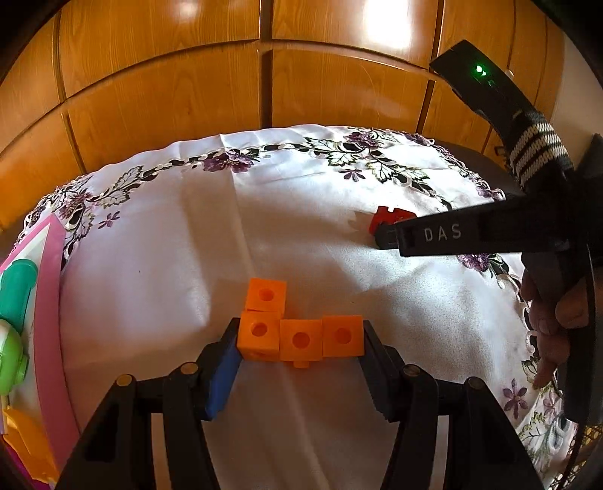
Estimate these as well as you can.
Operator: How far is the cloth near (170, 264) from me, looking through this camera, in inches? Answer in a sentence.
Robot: The z-distance from the camera to the cloth near (170, 264) is 5.7 in.
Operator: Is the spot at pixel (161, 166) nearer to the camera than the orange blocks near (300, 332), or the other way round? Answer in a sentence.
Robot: In the depth comparison of the orange blocks near (300, 332) and the spot at pixel (161, 166), the closer one is the orange blocks near (300, 332).
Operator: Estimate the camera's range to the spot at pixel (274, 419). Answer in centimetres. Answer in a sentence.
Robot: The range from the camera to the spot at pixel (274, 419) is 9.1 cm.
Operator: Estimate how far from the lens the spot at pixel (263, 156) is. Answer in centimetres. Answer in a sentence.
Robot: The spot at pixel (263, 156) lies at roughly 25.7 cm from the camera.
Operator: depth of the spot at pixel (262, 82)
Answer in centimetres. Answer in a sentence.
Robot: From where the picture was taken, the spot at pixel (262, 82) is about 30.9 cm away.
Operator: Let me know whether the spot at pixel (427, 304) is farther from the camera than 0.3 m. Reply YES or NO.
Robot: NO
